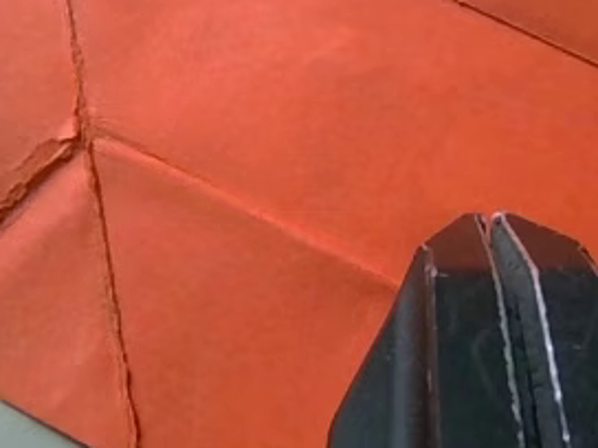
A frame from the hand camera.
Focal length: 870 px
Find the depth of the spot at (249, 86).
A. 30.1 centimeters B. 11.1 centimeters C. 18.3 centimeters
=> B.
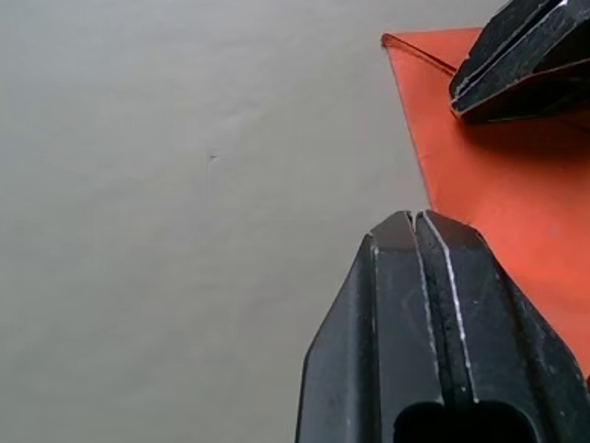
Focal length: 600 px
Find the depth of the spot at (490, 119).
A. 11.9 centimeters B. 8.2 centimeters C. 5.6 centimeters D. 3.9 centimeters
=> A.
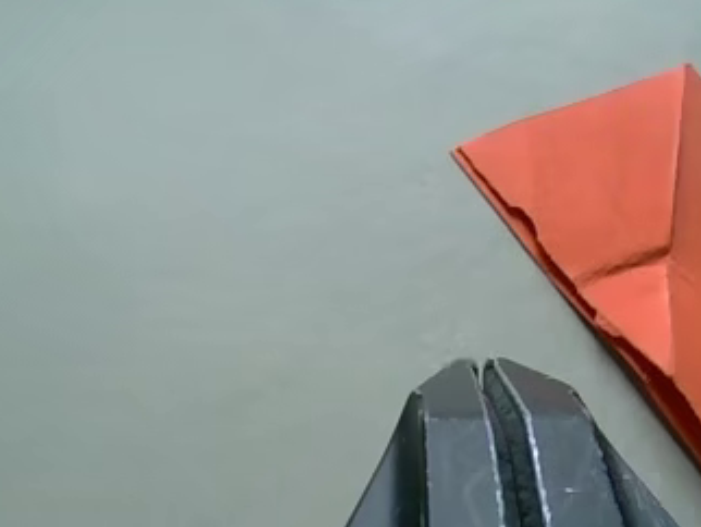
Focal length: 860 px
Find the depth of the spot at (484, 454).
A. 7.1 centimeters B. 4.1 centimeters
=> A.
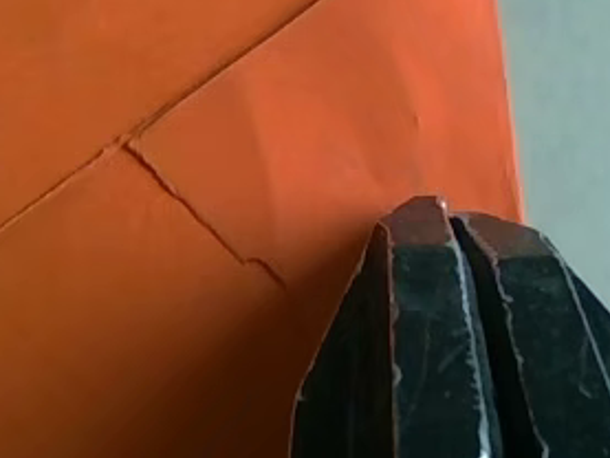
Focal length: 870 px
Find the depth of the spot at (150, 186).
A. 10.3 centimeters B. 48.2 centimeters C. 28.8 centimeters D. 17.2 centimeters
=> A.
